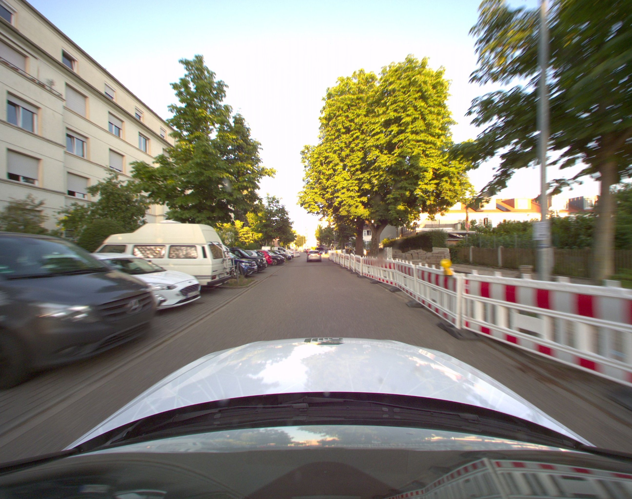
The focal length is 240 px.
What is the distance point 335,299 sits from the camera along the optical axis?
698 cm

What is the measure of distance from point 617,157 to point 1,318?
33.0 feet

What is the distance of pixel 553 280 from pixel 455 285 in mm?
5835

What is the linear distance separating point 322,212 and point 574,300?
23450mm

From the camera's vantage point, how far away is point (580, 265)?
8779 millimetres

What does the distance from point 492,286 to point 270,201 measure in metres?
25.7

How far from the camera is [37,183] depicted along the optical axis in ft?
45.7

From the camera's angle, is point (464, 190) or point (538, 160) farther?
point (464, 190)

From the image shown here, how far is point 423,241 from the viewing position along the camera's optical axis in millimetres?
20608

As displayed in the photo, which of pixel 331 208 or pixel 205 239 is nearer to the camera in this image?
pixel 205 239

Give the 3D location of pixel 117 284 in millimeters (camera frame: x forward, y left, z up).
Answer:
(3612, 3098, -555)

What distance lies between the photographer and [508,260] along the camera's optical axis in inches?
472

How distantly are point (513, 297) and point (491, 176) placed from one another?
3726 millimetres

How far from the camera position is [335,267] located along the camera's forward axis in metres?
19.3

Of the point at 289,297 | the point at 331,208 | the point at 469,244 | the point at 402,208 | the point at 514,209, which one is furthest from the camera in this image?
the point at 514,209

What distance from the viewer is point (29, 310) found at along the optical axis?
2768 mm

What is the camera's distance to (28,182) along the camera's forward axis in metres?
13.5

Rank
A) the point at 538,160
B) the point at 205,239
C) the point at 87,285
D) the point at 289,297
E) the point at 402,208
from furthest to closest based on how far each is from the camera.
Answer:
1. the point at 402,208
2. the point at 205,239
3. the point at 289,297
4. the point at 538,160
5. the point at 87,285

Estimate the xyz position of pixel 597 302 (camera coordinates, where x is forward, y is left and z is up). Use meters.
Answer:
(2.59, -3.04, -0.59)

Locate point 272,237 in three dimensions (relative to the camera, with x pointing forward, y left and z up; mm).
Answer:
(28333, 5709, 1191)

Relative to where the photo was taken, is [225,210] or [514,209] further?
[514,209]

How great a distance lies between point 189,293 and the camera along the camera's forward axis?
619cm

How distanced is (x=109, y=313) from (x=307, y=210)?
17695 millimetres
